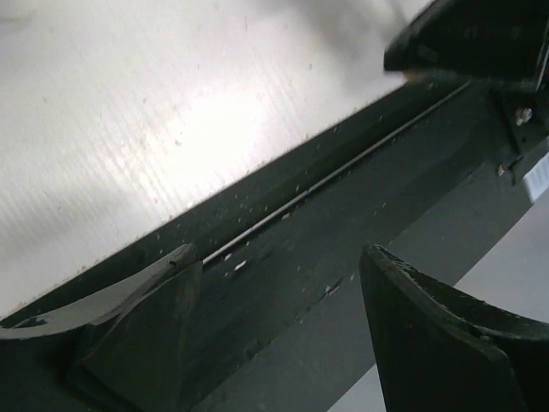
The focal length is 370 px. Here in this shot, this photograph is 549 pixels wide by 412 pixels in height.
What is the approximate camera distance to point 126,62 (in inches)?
7.76

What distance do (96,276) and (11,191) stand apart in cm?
5.6

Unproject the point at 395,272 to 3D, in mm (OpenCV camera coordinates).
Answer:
(36, 20, 108)

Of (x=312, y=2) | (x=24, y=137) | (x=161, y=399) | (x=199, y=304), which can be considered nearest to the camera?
(x=161, y=399)

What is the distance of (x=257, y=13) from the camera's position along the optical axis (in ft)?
0.75

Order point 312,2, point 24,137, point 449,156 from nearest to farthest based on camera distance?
point 24,137 < point 312,2 < point 449,156

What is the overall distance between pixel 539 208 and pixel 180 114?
0.34m

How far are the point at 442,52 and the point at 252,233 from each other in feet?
0.48

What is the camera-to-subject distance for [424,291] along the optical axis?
9.2cm

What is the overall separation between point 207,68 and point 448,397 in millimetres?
200

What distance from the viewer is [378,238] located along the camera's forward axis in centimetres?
26.3

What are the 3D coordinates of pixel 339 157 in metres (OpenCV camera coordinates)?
(0.045, -0.033, 0.256)

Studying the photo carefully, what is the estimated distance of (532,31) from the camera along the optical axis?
0.17 meters

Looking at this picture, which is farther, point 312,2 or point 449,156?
point 449,156

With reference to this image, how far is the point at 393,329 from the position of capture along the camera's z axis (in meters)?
0.11

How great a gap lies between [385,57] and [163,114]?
13.2 cm

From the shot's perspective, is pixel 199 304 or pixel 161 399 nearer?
pixel 161 399

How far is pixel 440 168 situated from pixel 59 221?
0.26 m

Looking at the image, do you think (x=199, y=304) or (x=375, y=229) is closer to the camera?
(x=199, y=304)

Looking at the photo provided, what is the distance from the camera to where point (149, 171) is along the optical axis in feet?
0.66

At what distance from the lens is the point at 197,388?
0.680 ft

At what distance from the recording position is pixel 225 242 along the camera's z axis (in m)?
0.22

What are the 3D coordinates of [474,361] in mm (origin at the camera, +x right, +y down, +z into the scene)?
(34, 27, 61)
